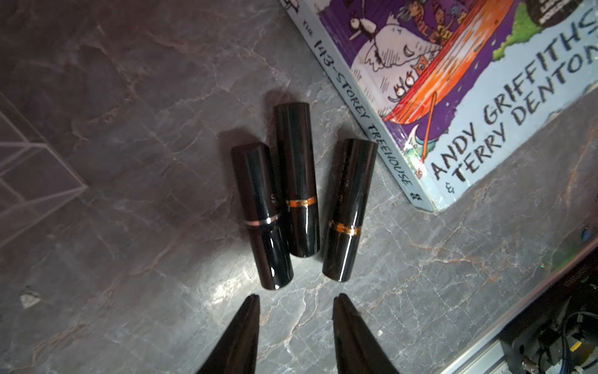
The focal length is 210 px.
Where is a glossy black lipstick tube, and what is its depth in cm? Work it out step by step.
Pixel: (252, 162)
Opposite edges: (245, 220), (280, 213)
Apparent size = √((280 − 245)² + (220 − 213)²) = 36 px
Physical size ≈ 1.8 cm
Depth = focal length × physical size ÷ apparent size = 210 × 1.8 ÷ 36 = 10.5 cm
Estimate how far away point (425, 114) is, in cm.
11.8
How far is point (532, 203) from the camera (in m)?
0.187
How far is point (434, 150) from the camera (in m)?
0.124
